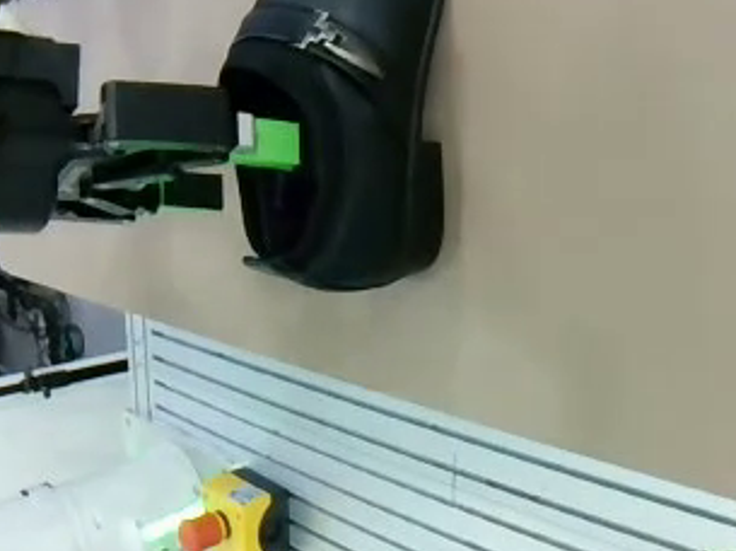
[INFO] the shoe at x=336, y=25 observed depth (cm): 41.5
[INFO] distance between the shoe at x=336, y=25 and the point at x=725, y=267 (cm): 21.4
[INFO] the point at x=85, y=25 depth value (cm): 74.3
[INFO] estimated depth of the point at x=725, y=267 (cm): 35.7
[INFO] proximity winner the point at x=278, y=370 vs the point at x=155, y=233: point at x=155, y=233
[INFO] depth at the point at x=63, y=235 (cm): 82.5
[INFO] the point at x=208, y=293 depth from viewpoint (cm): 64.8
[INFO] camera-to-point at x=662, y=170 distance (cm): 37.3
